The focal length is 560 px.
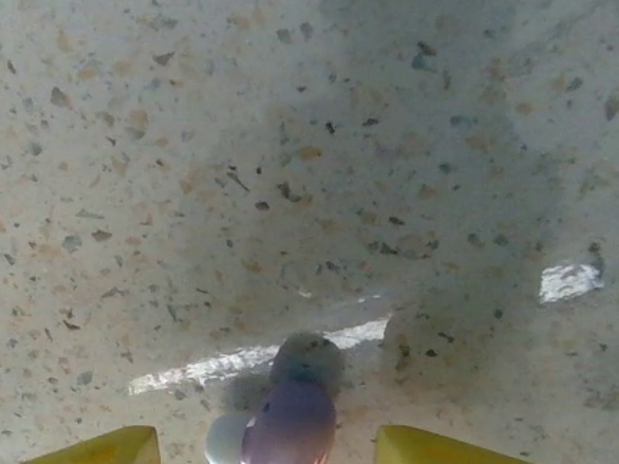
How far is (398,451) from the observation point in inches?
3.16

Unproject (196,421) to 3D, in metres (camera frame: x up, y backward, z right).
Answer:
(-0.038, -0.111, -0.023)

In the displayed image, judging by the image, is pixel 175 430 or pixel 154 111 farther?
pixel 175 430

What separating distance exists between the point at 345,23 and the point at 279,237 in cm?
3.4

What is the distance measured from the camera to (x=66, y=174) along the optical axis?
0.093m

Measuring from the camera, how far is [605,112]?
7.8 centimetres

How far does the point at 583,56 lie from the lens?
7.6 centimetres

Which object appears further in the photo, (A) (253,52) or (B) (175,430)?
(B) (175,430)

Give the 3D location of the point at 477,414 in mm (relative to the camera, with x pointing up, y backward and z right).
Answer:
(-32, -100, 29)

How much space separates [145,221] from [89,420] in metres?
0.051

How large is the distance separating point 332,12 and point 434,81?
0.017 metres

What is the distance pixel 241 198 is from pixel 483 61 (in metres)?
0.040

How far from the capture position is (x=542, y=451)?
0.101 meters

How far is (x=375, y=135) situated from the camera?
0.274 ft

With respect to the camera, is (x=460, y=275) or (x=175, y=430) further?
(x=175, y=430)

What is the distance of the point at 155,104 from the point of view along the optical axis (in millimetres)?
86

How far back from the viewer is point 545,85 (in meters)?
0.078

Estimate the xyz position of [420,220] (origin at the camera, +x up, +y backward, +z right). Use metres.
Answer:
(0.002, -0.088, 0.017)

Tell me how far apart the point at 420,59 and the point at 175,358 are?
0.223 ft

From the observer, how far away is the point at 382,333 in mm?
97

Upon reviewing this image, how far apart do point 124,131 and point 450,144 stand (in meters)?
0.050
